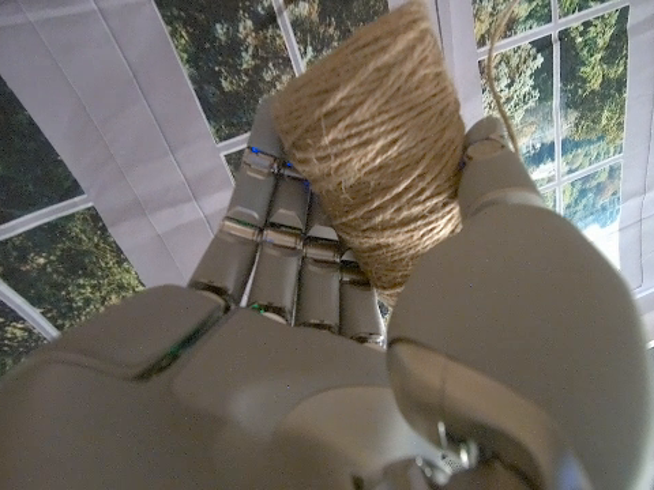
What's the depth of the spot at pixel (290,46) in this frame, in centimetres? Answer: roughly 34.8 cm
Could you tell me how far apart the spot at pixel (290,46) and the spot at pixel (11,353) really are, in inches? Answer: roughly 19.0 in
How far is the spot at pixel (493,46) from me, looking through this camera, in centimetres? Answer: roughly 37.0 cm
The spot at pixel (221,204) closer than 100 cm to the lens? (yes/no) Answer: yes
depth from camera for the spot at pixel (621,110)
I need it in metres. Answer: roughly 0.418 m
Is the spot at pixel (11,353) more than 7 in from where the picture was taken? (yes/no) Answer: yes
